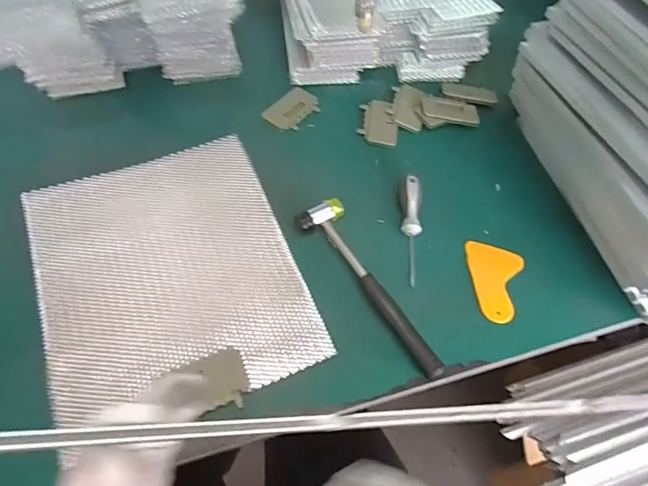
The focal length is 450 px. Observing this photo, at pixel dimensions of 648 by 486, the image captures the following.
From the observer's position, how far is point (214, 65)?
653mm

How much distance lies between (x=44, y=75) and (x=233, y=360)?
0.46 meters

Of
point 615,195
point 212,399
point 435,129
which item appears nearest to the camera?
point 212,399

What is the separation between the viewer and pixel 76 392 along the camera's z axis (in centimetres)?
43.2

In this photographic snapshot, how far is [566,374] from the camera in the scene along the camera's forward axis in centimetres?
66.0

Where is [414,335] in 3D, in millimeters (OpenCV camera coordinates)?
(99, 101, 483)

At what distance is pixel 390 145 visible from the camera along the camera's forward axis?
638 millimetres

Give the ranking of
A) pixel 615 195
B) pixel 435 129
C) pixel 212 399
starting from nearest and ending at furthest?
pixel 212 399, pixel 615 195, pixel 435 129

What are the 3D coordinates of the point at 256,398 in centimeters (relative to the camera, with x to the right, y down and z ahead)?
(-6.8, 15.7, 44.8)

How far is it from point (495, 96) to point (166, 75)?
0.50 meters

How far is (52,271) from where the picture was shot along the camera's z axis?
0.49 metres

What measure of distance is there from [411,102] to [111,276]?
476 mm

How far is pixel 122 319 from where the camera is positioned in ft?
1.56

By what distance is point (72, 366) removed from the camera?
1.441ft

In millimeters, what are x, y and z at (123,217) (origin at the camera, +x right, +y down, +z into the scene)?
(-240, -30, 534)

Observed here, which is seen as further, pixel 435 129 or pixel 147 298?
pixel 435 129

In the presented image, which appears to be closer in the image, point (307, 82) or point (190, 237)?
point (190, 237)

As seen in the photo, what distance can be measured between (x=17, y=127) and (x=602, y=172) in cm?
89.8

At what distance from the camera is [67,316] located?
1.531ft

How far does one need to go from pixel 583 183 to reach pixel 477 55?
288mm

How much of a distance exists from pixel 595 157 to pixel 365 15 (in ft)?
1.20

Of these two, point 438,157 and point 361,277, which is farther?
point 438,157

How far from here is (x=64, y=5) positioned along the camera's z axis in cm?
46.5
